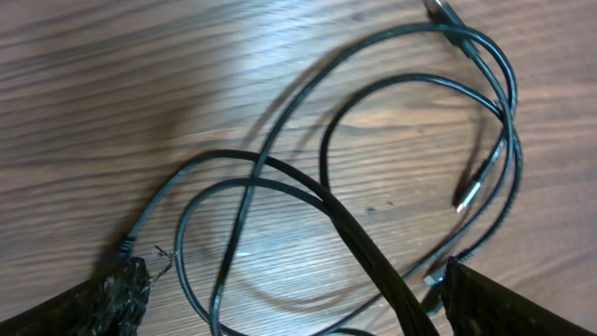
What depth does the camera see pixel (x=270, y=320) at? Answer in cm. Approximately 22.4 cm.
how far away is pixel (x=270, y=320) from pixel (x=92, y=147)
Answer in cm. Around 16.6 cm, point to point.
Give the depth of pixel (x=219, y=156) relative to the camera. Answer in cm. Somewhere near 17.2 cm.
